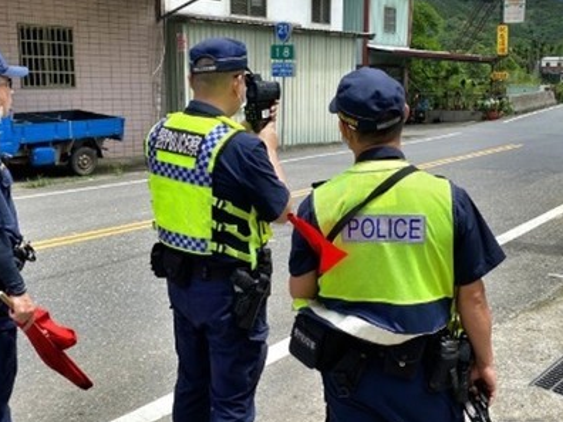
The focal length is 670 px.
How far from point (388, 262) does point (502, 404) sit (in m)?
2.22

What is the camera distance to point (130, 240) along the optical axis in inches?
301

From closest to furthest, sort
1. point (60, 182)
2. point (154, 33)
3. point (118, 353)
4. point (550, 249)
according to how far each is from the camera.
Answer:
1. point (118, 353)
2. point (550, 249)
3. point (60, 182)
4. point (154, 33)

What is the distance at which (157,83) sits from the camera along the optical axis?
16.2 metres

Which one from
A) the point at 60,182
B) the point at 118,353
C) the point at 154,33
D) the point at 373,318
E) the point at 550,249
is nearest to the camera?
the point at 373,318

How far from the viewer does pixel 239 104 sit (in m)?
2.92

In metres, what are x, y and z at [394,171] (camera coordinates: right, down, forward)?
(0.37, -0.13, 2.14)

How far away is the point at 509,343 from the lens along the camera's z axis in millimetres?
4725

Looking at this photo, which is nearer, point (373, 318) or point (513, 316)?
point (373, 318)

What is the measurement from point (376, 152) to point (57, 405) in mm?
2717

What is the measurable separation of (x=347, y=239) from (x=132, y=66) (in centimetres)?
1439

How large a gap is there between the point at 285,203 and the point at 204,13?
15.8 meters

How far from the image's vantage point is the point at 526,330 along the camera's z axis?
4961 mm

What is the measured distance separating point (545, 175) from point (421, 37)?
73.6 feet

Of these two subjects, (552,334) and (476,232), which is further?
(552,334)

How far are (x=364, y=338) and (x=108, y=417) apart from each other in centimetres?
222

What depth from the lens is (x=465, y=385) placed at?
7.26 feet

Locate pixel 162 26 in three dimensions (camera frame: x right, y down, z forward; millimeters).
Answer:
(-2829, -4423, 16024)

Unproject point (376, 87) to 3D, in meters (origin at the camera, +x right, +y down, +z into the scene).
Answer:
(0.31, -0.40, 2.13)

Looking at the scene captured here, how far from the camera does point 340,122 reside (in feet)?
7.45

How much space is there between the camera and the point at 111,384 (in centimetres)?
422

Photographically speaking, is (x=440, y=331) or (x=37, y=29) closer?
(x=440, y=331)

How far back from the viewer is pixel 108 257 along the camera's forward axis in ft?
22.8
